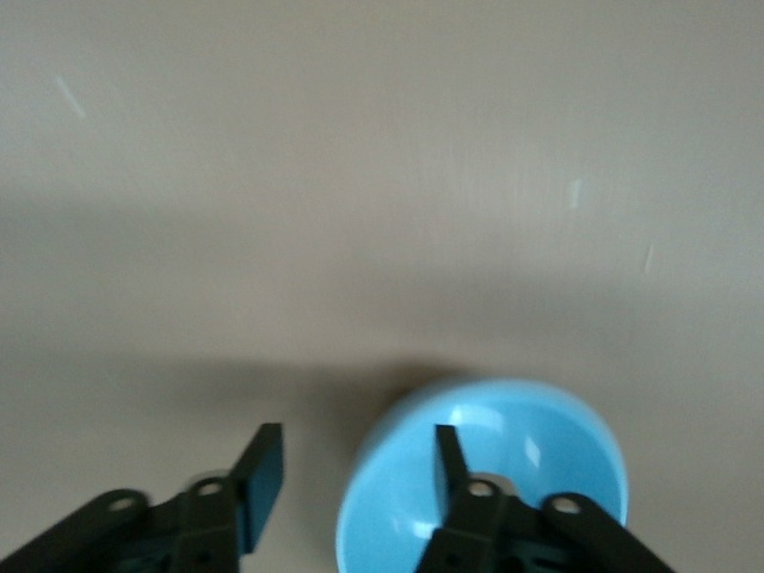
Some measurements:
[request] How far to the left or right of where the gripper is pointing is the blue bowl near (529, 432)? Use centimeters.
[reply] 8.2 centimeters to the right
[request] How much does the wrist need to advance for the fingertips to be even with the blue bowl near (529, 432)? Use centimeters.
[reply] approximately 6.4 centimeters
